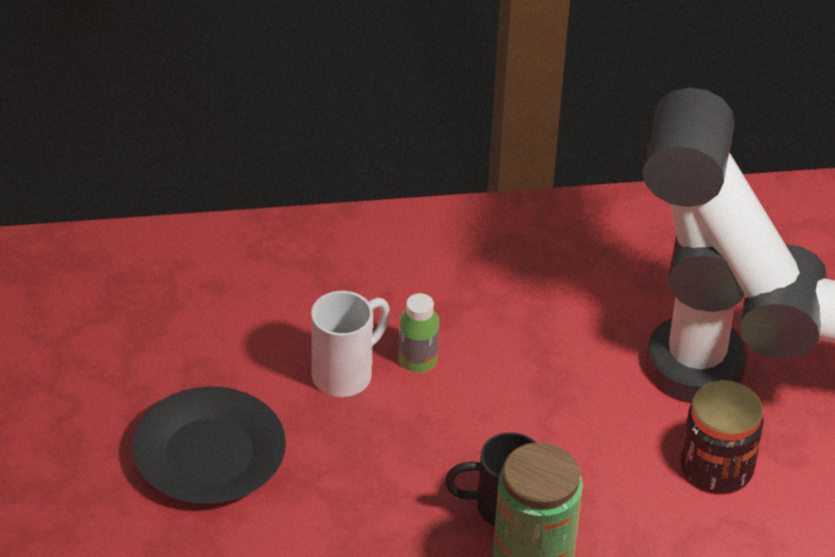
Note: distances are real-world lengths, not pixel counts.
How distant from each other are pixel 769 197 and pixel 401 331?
54.1 centimetres

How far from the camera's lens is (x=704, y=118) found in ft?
9.075

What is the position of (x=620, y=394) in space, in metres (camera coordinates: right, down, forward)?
(0.232, 0.133, 3.002)

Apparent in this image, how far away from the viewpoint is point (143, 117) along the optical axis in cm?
465.6

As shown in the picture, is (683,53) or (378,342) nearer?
(378,342)

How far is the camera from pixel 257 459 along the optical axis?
9.544 ft

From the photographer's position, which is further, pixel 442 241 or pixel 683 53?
pixel 683 53

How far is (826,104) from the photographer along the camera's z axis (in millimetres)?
4732

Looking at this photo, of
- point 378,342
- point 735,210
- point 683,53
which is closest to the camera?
point 735,210

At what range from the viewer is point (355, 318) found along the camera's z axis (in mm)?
2985

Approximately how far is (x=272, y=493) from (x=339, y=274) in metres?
0.344

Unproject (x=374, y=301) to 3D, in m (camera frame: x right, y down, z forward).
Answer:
(-0.049, 0.026, 2.969)

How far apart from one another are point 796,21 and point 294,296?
204.8 cm

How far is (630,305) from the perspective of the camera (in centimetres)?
310.0

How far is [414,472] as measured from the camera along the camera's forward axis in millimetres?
2913

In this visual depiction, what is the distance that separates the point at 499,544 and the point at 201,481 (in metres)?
0.348

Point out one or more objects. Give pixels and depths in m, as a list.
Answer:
- bottle [418,334]: 2.970 m
- plate [209,445]: 2.926 m

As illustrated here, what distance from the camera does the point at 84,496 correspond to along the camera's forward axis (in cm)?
287.5
